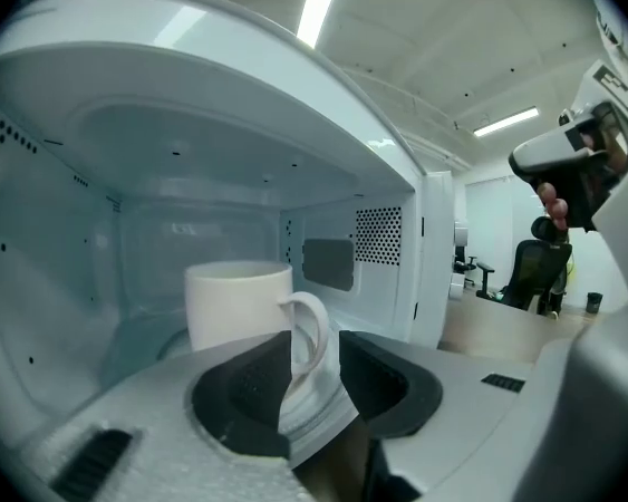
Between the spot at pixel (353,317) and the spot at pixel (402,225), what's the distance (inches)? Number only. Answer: 5.8
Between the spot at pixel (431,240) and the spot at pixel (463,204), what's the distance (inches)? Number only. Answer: 186.8
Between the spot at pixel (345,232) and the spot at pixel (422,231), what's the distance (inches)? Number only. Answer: 4.0
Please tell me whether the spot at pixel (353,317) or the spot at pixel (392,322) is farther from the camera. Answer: spot at pixel (353,317)
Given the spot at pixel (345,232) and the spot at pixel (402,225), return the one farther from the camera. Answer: spot at pixel (345,232)
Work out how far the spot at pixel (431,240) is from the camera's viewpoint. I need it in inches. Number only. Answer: 7.0
